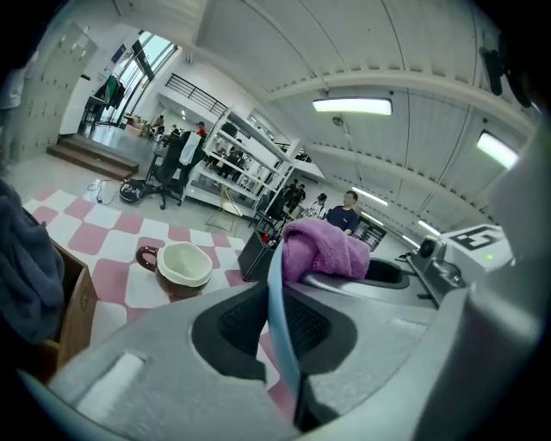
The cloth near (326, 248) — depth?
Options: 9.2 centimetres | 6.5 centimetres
9.2 centimetres
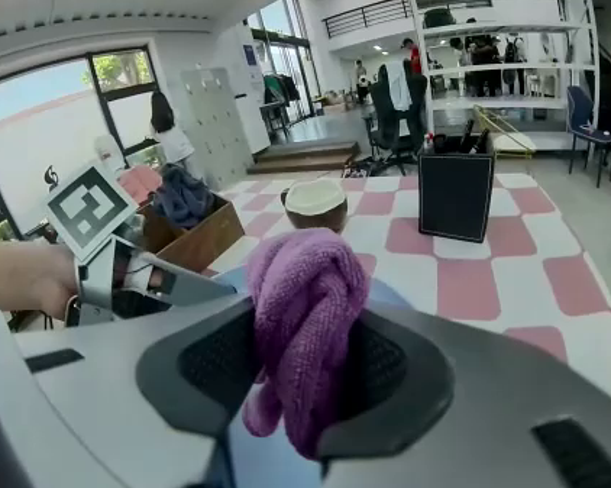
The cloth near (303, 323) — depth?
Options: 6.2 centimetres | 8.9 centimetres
8.9 centimetres
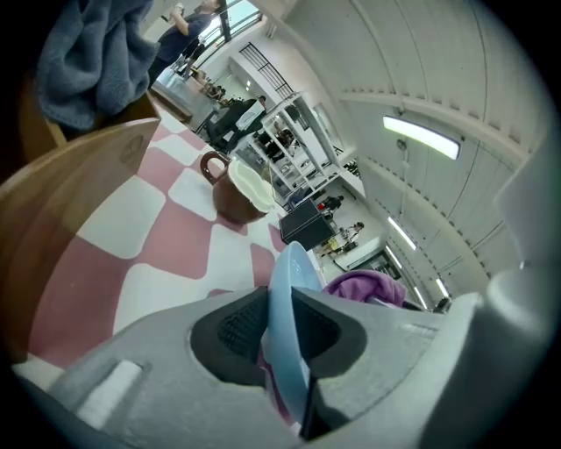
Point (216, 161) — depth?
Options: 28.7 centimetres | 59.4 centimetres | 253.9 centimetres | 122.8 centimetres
28.7 centimetres
